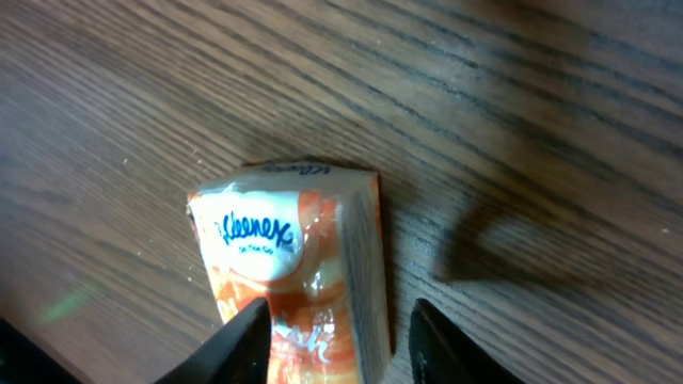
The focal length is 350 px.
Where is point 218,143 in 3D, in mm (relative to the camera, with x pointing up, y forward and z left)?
(16, 117, 41)

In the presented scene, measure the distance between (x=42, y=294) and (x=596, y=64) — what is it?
1.079ft

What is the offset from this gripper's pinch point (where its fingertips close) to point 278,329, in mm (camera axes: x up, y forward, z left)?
(-3, 1, 16)

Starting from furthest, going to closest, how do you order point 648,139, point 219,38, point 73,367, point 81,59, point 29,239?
1. point 73,367
2. point 29,239
3. point 81,59
4. point 219,38
5. point 648,139

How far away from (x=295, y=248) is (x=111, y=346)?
216mm

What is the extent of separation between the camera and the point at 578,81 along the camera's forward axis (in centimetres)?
7.0

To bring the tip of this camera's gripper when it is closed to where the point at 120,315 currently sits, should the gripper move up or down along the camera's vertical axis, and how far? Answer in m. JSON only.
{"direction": "down", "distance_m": 0.039}

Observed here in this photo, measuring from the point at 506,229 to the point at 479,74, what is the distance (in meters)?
0.039

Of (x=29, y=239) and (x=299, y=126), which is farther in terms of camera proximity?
(x=29, y=239)

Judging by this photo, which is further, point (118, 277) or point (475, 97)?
point (118, 277)

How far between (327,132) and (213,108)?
4.1 cm

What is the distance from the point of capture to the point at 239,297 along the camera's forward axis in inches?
3.85

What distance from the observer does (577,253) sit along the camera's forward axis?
83 millimetres

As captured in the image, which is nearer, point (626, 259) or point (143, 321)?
point (626, 259)

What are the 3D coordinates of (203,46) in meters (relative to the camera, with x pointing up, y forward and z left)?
(0.044, 0.105, 0.041)

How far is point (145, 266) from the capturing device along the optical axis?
16.8 cm

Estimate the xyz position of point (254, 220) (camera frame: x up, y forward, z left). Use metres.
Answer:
(-0.007, 0.087, 0.021)

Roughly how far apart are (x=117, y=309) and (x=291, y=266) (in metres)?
0.172

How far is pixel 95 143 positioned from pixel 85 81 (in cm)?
2.6

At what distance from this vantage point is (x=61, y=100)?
145mm

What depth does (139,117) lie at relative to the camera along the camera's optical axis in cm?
12.9

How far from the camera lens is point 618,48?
0.066m

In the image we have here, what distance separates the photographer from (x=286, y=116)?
10.2 cm

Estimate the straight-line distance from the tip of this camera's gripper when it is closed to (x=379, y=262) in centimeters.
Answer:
2.0

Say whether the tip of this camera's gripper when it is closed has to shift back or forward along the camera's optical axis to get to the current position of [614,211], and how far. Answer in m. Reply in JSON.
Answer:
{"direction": "back", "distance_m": 0.018}

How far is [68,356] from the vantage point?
26.8cm

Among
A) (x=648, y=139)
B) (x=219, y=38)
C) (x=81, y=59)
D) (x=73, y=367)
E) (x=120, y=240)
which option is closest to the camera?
(x=648, y=139)
